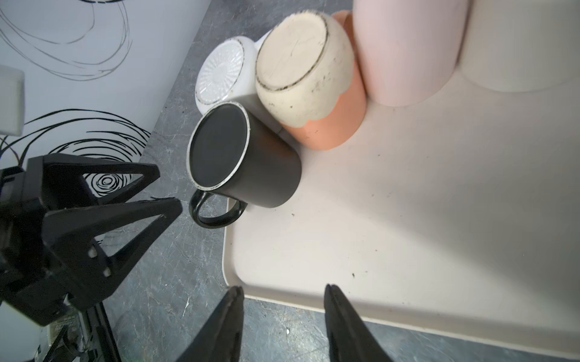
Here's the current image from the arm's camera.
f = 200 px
Q: If the photo were read like a map with north at the top, which of the handle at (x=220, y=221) or the black mug would be further north?
A: the black mug
Q: If you ran a tape measure from the lens to each object, which of the handle or the black mug would give the smaller reading?
A: the black mug
Q: Imagine walking toward the camera from a point far beyond both objects along its line of sight. Which would you reach first, the black mug or the handle?
A: the handle
Q: If the tray at (x=432, y=215) were pushed directly away from the centre of the photo, which way would it move in the image, right or left?
A: right
